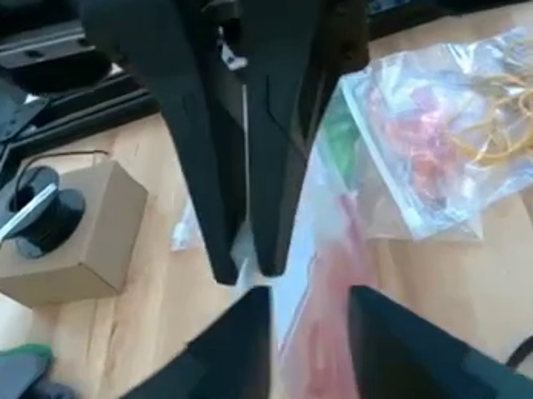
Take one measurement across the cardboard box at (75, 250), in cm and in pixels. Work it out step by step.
Real size ~ 13.9 cm
Opposite edges: (29, 305), (134, 181)
Size in the image = sqrt((134 - 29)**2 + (305 - 181)**2) = 162 px
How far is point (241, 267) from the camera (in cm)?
12.9
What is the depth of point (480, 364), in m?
0.069
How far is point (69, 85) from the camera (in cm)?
19.0
